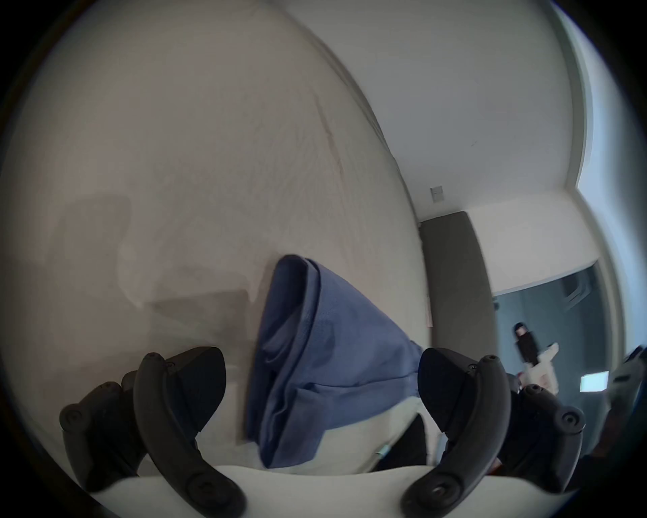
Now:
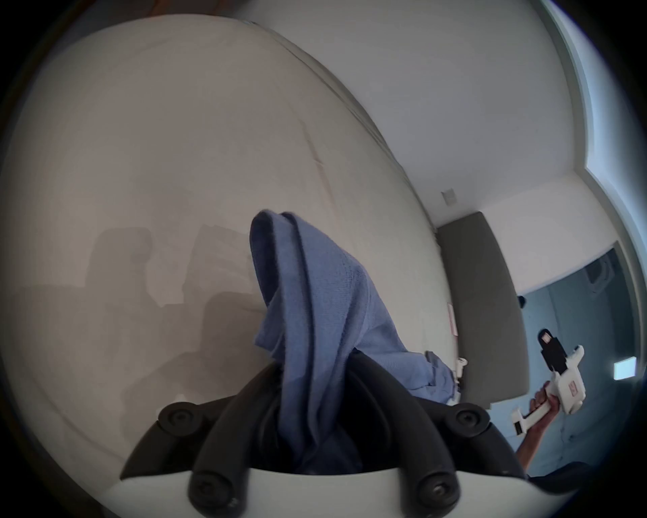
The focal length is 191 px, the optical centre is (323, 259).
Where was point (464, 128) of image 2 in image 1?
[461, 130]
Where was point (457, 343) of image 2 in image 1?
[431, 333]
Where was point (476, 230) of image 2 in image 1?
[460, 229]
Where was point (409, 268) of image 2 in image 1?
[397, 255]
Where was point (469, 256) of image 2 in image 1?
[450, 253]
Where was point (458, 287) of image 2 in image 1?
[436, 282]
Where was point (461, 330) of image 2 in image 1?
[435, 322]
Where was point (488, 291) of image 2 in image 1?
[465, 289]
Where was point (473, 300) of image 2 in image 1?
[451, 296]
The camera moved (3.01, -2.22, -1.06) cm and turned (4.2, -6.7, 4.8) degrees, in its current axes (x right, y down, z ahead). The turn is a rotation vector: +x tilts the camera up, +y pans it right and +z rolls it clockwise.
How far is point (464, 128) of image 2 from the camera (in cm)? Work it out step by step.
Match in image 1: (461, 130)
Lens distortion: too large to triangulate
Depth by eye ≈ 85.3 cm
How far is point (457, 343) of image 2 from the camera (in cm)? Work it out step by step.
Match in image 1: (431, 333)
Lens distortion: too large to triangulate
Depth by eye ≈ 99.9 cm
